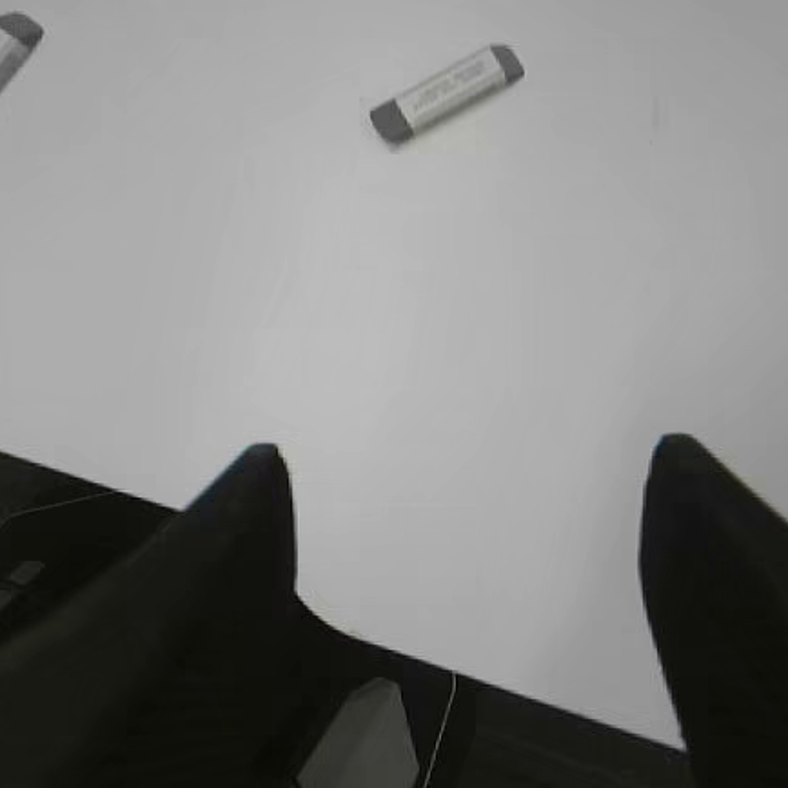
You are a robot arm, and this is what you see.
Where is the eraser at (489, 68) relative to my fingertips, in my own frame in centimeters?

1.2 centimeters to the right, 1.9 centimeters up, 26.4 centimeters forward

